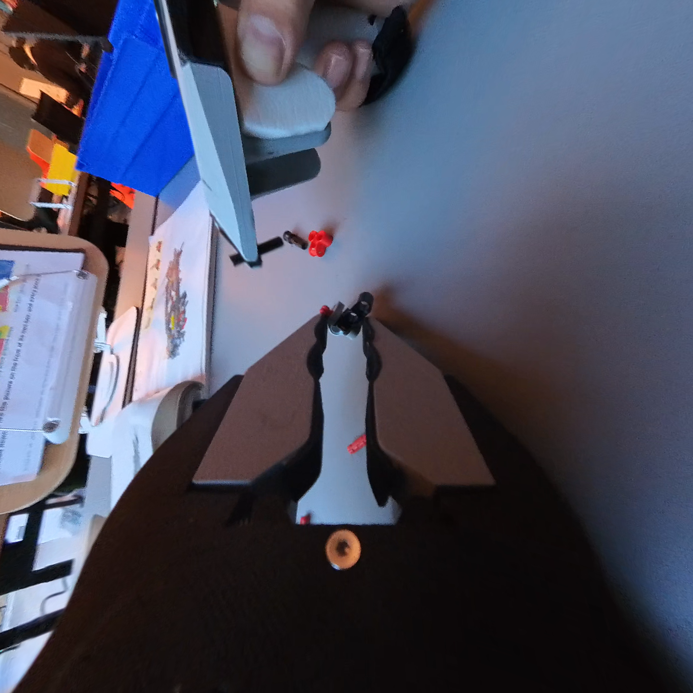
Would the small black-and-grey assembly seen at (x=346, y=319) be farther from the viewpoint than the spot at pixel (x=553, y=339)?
Yep

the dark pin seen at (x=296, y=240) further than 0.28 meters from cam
Nope

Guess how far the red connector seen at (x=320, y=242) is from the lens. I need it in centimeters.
Roughly 18.3 centimeters

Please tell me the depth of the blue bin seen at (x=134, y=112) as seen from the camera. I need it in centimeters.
Roughly 33.3 centimeters

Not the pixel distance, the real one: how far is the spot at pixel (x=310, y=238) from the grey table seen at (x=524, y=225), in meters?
Roughly 0.123 meters

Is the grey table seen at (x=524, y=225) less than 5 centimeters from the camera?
Nope

